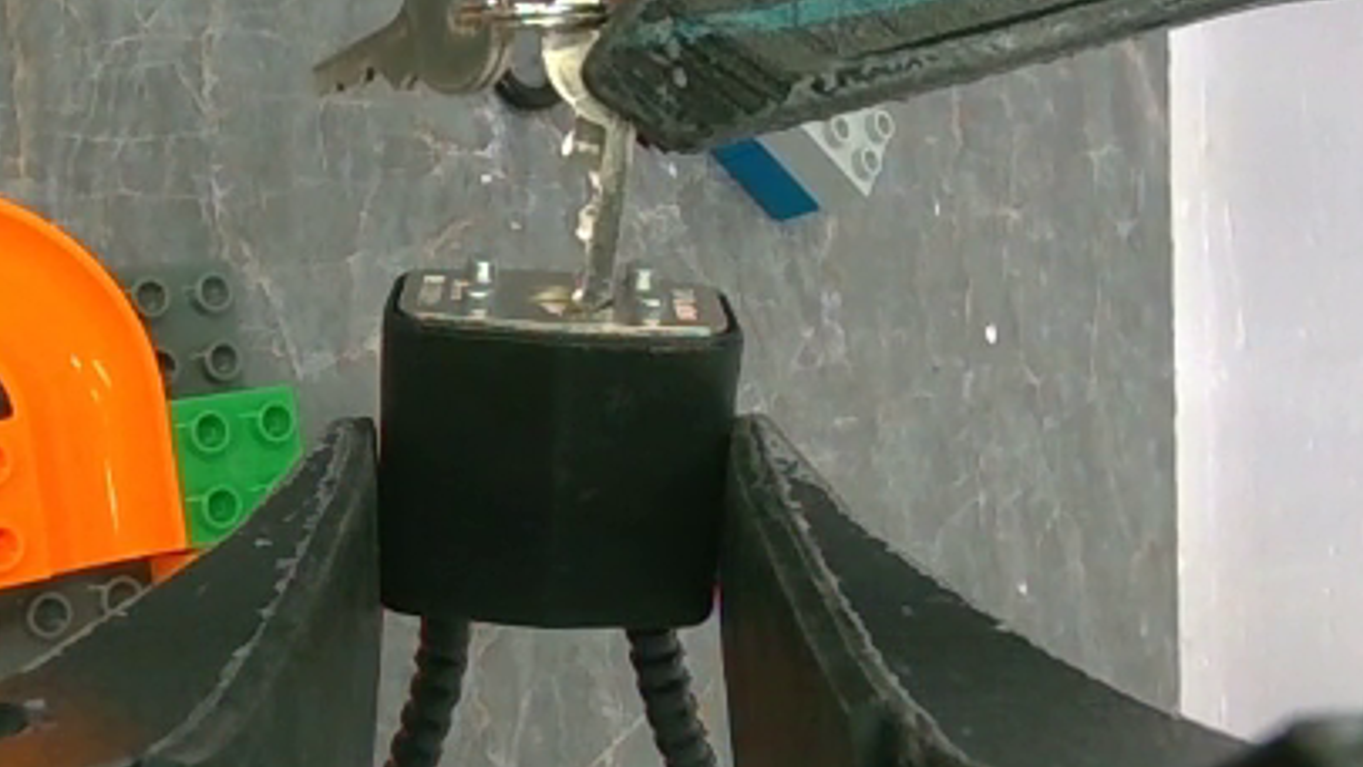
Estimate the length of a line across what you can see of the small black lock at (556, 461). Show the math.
True size ≈ 3.4 cm
Edges: (552, 627), (562, 274)
Apparent size = √((562 - 552)² + (627 - 274)²) = 353 px
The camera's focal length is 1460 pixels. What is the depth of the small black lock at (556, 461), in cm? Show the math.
Distance = focal length × true size / apparent size = 1460 × 3.4 / 353 = 14.1 cm
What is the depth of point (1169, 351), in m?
0.667
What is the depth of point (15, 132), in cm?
32.3
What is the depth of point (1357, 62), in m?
0.679
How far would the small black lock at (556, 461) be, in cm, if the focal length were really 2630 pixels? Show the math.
Distance = focal length × true size / apparent size = 2630 × 3.4 / 353 = 25.3 cm
